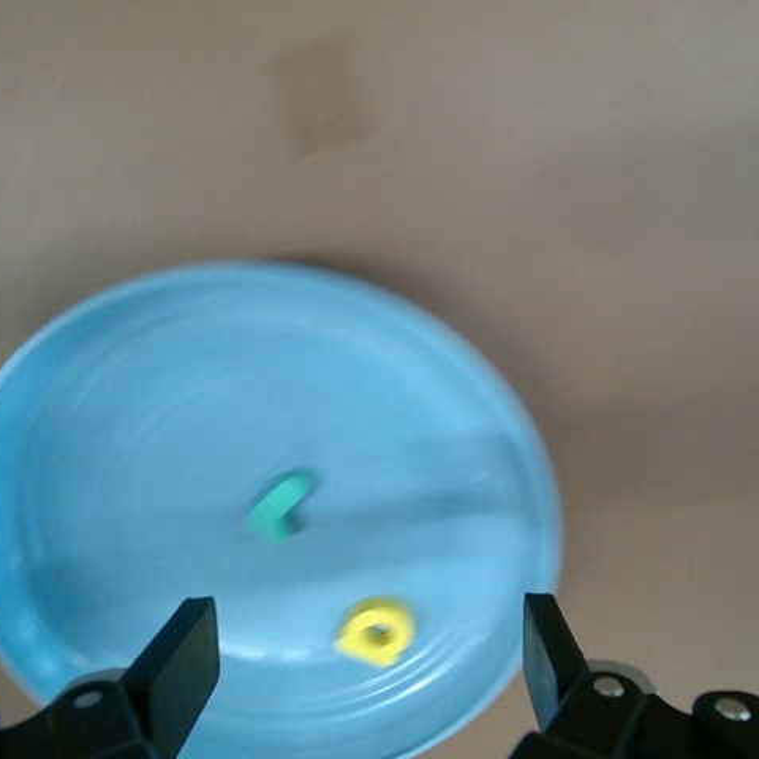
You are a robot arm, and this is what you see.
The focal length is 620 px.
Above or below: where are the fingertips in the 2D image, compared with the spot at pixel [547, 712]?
Above.

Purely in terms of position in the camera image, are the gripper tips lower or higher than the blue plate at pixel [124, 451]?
Lower.

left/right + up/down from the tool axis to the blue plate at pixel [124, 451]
Left 8.9 centimeters / up 3.6 centimeters.

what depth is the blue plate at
Around 21.0 centimeters.

